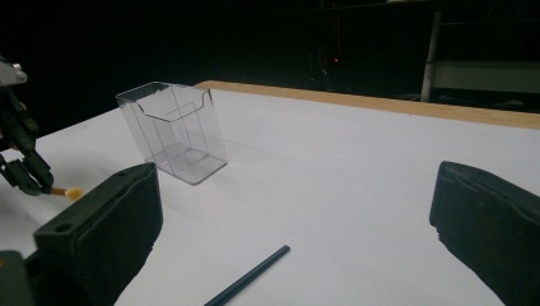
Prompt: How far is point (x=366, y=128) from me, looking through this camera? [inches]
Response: 16 in.

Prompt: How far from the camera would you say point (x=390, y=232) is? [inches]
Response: 9 in.

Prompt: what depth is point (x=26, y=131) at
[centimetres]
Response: 30 cm.

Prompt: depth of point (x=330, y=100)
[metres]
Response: 0.56 m.

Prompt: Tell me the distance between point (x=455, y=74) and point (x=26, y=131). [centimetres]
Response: 182 cm.

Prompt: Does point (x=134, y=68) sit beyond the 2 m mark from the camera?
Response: No.

